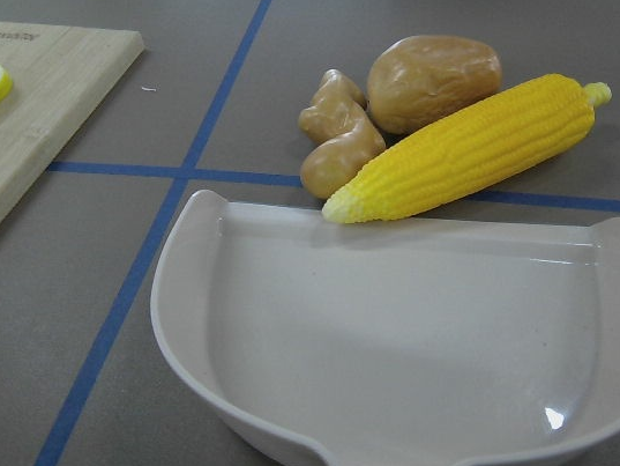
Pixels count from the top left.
Compare the depth of the surface at 226,38 and the surface at 154,361. Which is farther?
the surface at 226,38
what is distance of the surface at 443,387 to the camera
[mm]
243 millimetres
distance the surface at 187,215 and the surface at 154,361
[mm]
82 millimetres
What distance separates the surface at 273,81 from the surface at 443,387? [mm]
278 millimetres
Could you work out the distance between the surface at 226,38 and the surface at 112,26? [mm]
116 millimetres
What's the depth to the surface at 112,26? [mm]
503 millimetres
When you look at this photo, can you tell me which of the two, the surface at 273,81 or the surface at 151,189, is positioned farther away from the camera that took it?
the surface at 273,81
